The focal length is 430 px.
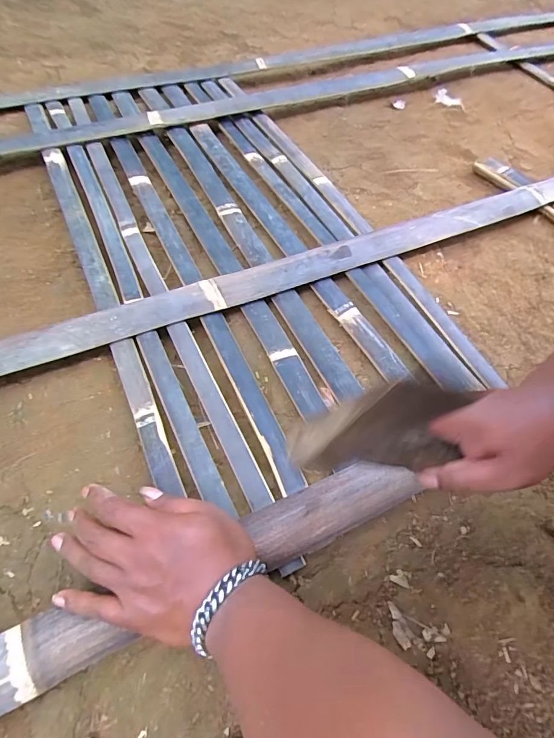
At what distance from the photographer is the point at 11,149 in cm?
65.1

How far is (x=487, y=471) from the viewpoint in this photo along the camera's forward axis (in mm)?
304

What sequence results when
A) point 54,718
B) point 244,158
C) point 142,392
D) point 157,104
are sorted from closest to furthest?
point 54,718 → point 142,392 → point 244,158 → point 157,104

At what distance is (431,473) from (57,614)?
1.015 feet

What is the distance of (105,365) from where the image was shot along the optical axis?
0.494 m

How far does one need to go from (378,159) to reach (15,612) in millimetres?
805

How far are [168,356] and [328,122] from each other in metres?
0.585

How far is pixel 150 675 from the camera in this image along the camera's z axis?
334mm

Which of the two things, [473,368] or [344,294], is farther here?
[344,294]

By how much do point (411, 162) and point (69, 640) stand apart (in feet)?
2.701

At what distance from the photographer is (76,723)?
1.040 ft

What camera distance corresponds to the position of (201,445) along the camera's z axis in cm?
42.7

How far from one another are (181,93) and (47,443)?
28.09 inches

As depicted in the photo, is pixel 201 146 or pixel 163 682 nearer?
pixel 163 682

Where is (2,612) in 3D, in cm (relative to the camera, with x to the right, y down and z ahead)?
(-22.8, 20.2, 35.5)

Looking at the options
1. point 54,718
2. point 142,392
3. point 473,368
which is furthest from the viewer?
point 473,368

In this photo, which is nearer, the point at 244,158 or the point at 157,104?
the point at 244,158

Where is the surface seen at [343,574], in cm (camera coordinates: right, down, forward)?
(6.0, 18.6, 38.6)

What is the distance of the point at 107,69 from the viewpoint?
0.881 metres

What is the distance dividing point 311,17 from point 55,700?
1.363 meters

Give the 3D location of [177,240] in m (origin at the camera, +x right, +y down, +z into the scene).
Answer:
(-0.136, -0.176, 0.586)

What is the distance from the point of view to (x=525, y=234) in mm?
677

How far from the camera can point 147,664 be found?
0.338 meters
